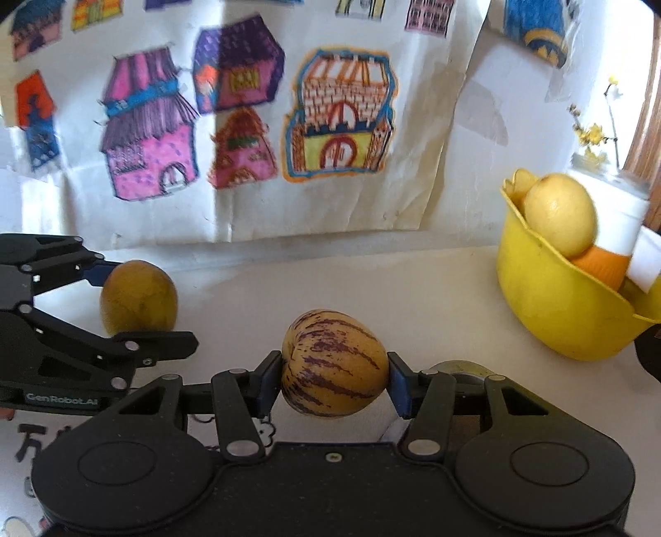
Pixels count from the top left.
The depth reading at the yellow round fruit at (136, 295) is 14.5 centimeters.
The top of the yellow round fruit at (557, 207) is 13.5 centimeters above the table.
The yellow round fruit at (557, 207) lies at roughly 15.3 centimeters from the camera.
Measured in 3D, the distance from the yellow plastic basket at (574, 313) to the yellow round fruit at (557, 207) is 7.9 centimeters.
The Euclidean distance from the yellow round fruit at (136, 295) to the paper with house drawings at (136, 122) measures 11.9 centimeters.
